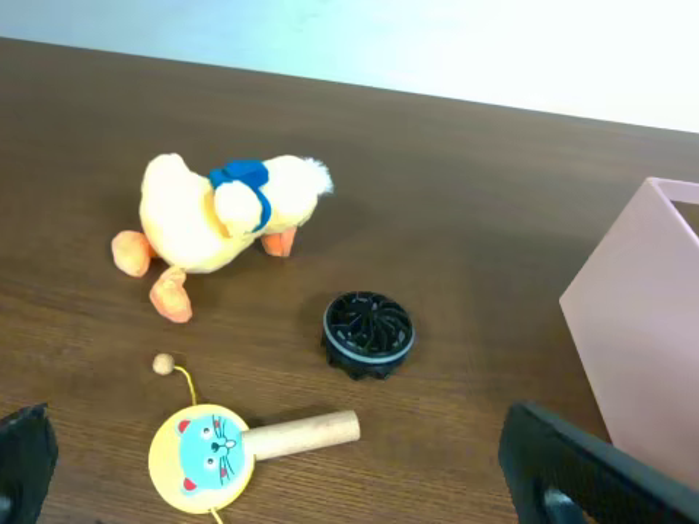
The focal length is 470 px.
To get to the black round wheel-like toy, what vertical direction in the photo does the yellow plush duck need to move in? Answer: Down
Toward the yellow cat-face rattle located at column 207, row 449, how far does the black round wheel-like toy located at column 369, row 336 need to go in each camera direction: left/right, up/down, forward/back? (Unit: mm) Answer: 84 mm to the left, 46 mm down and 45 mm back
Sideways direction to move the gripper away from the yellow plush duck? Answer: Right
